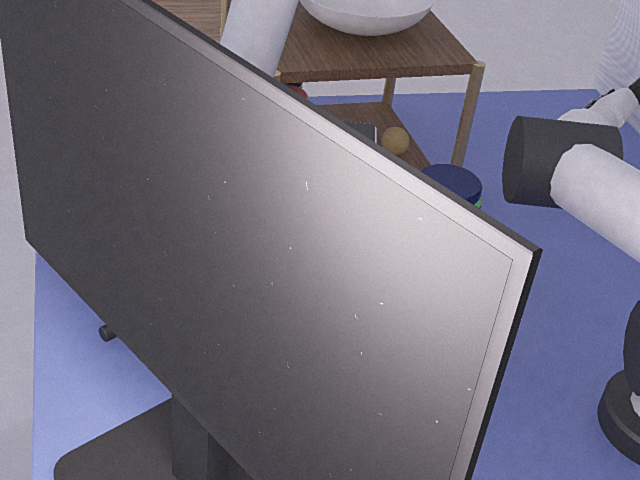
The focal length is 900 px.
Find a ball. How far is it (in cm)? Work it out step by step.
Position in the image: (395, 140)
Endpoints: (384, 133), (407, 147)
Apparent size = √((407 − 384)² + (147 − 133)²) = 27 px
Actual size ≈ 4.0 cm
Distance = focal length × actual size ÷ apparent size = 900 × 4.0 ÷ 27 = 133.3 cm
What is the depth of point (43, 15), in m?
0.703
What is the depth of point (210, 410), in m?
0.724
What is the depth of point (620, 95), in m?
1.097
